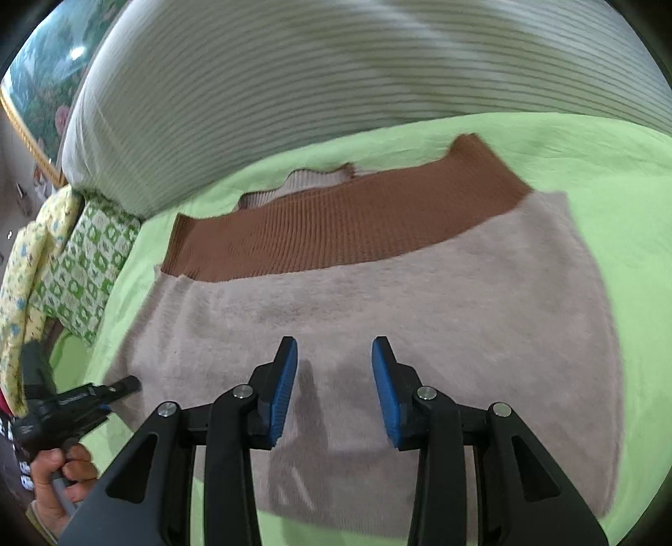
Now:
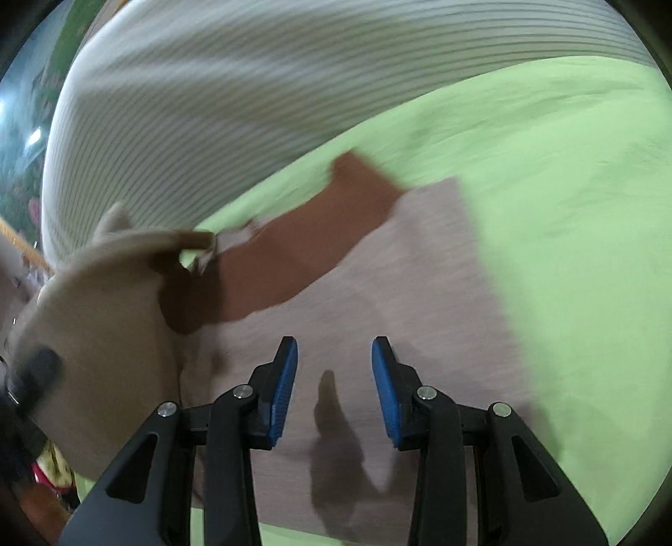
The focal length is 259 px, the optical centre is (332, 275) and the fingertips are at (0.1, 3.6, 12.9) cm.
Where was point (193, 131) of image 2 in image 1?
[309, 54]
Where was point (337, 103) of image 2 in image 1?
[466, 86]
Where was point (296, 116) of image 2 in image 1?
[425, 82]
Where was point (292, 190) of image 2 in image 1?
[399, 150]
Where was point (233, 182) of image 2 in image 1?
[332, 122]
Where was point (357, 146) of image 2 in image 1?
[477, 133]
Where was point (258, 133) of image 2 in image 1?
[380, 82]
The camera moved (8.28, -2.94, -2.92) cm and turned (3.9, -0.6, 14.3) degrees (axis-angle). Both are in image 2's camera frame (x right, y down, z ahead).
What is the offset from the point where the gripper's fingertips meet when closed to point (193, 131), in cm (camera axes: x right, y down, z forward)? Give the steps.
Match in image 1: (309, 54)
Lens distortion: too large to triangulate
Depth by eye ≈ 22.3 cm
Right of the camera ≈ -15.3 cm
Down from the camera ≈ -16.0 cm
Offset = (right, down, depth) - fingertips = (-15.3, -16.0, 22.3) - (0.1, 3.6, 12.9) = (-15.4, -19.6, 9.4) cm
Would the fingertips close on that exact spot? no
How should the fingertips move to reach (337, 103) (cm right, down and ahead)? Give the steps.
Match in image 1: (466, 86)
Lens distortion: too large to triangulate
Depth by eye ≈ 22.2 cm
Right of the camera ≈ 0.5 cm
Down from the camera ≈ -17.6 cm
Offset = (right, down, depth) - fingertips = (0.5, -17.6, 22.2) - (0.1, 3.6, 12.9) = (0.4, -21.2, 9.3) cm
Would the fingertips close on that exact spot? no
